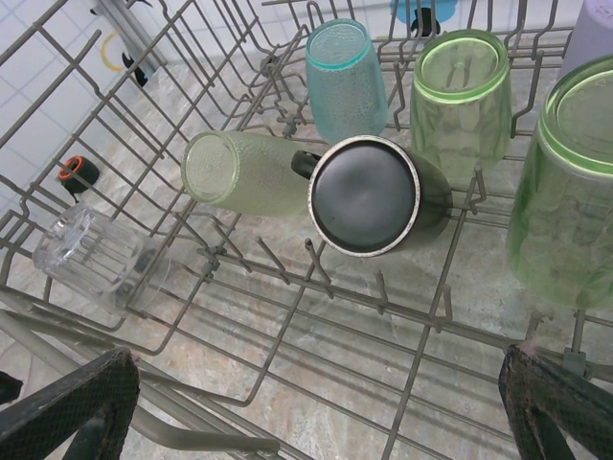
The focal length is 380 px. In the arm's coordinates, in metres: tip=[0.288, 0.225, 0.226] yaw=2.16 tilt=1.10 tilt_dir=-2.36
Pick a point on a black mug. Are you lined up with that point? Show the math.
Black mug: at (377, 198)
Going straight down, the gripper lands at: (424, 446)
Offset right in the picture ≈ 0.006 m, ignoring height (the point only appears left of the landing spot because of the viewpoint)
Offset up in the picture ≈ 0.131 m
Picture right, in the arm's axes = (cos(yaw), sin(yaw)) = (cos(2.16), sin(2.16)) = (-0.556, 0.831)
Picture up, in the arm's axes = (-sin(yaw), cos(yaw)) = (-0.831, -0.556)
Move = offset right × picture right + offset up × picture up = 0.006 × (-0.556, 0.831) + 0.131 × (-0.831, -0.556) = (-0.112, -0.068) m
Target = tip + move = (0.288, 0.225) + (-0.112, -0.068) = (0.176, 0.157) m
Length of the move = √((-0.112)² + (-0.068)²) = 0.131 m
Lined up (within 0.02 m)? 0.131 ≥ 0.02, so no
